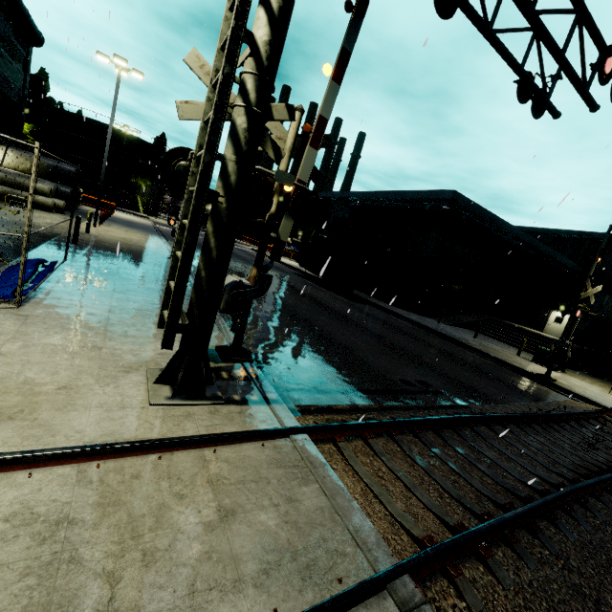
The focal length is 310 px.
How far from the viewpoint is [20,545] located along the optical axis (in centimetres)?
229

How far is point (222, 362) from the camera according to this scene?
626 cm

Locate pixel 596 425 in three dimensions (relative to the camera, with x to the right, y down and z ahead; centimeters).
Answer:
(977, 401, 1030)

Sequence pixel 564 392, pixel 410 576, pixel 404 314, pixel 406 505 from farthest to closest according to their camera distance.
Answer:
1. pixel 404 314
2. pixel 564 392
3. pixel 406 505
4. pixel 410 576

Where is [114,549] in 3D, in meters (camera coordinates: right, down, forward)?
(-1.53, 1.94, 2.45)

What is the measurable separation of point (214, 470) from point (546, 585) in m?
4.07

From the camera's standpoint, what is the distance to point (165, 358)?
575cm

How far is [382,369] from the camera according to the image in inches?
387

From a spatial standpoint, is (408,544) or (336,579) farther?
(408,544)

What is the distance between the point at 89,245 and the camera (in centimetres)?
1387

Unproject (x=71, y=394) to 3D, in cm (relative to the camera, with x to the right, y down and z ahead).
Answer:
(-310, 117, 404)

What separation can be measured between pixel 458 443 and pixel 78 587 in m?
6.30

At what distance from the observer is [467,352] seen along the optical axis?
684 inches

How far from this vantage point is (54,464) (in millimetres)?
2990

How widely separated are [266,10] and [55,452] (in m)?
5.51

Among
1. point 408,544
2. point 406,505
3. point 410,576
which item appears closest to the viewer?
point 410,576

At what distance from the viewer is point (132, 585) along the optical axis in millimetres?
2252

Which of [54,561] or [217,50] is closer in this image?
[54,561]

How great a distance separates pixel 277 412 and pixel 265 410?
8.1 inches

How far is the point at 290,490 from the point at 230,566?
1085 millimetres

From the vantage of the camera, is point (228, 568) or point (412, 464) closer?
point (228, 568)

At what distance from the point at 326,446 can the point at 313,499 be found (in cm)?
132

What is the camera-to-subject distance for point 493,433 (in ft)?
23.7
